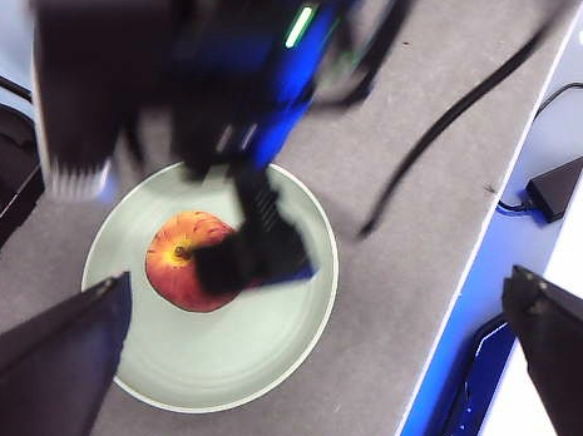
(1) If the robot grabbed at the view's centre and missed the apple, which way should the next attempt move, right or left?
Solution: left
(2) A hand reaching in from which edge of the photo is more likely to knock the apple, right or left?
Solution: left
